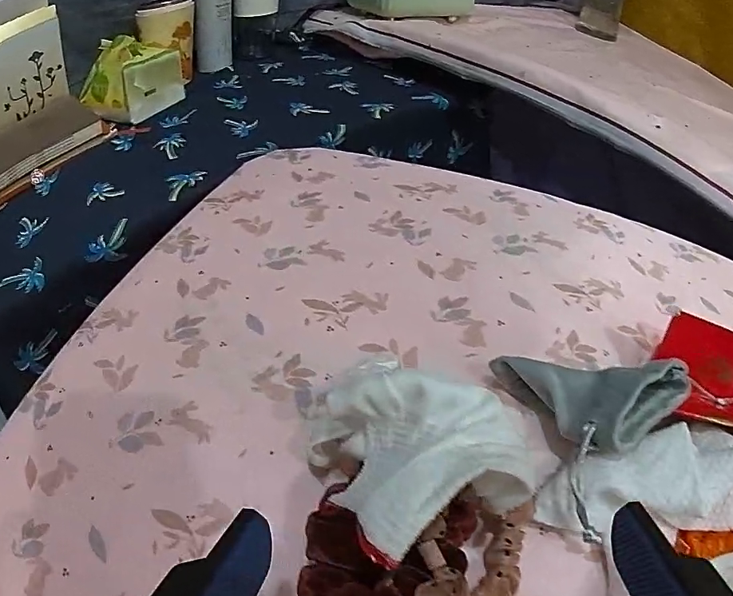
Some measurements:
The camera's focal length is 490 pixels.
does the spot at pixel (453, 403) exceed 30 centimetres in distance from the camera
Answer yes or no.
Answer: no
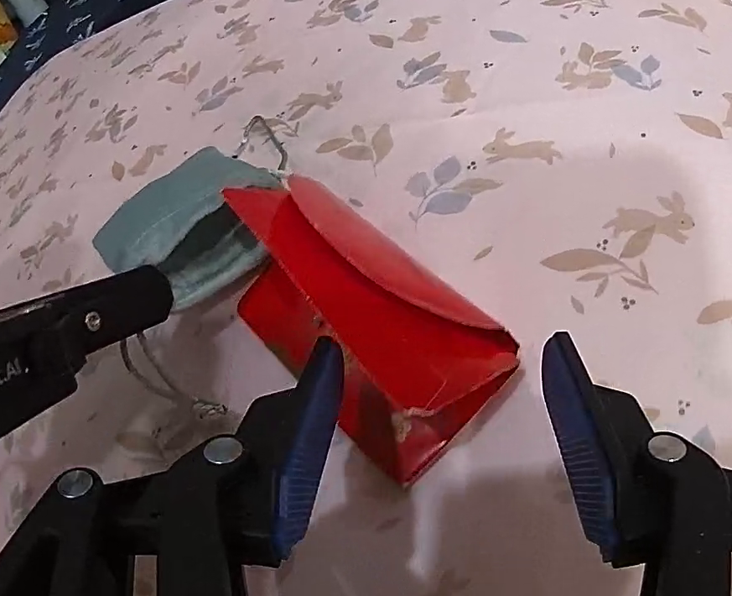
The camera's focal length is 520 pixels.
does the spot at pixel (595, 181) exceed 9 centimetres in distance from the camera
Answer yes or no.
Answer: yes
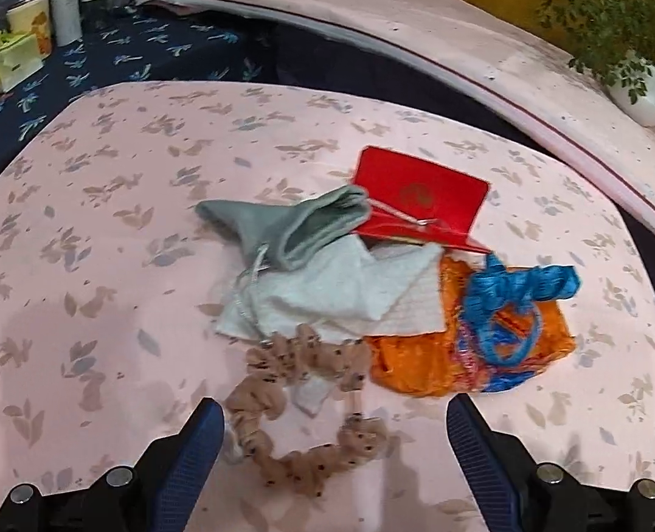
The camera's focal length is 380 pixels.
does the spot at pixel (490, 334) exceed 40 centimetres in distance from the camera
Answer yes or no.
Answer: no
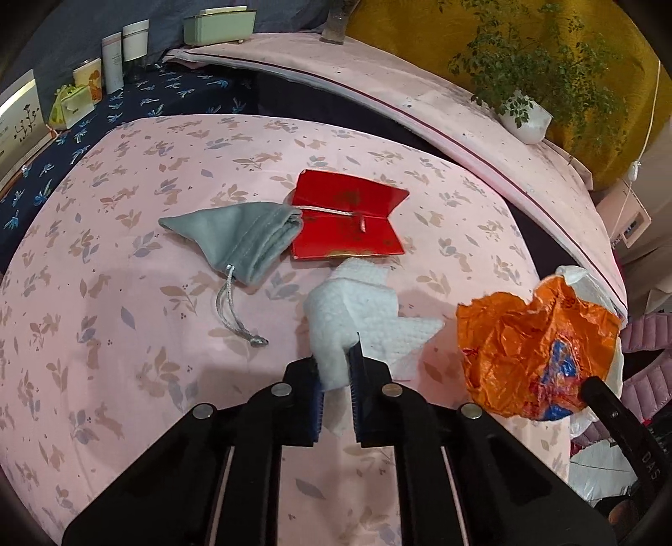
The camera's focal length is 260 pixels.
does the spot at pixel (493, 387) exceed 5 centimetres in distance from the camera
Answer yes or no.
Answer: yes
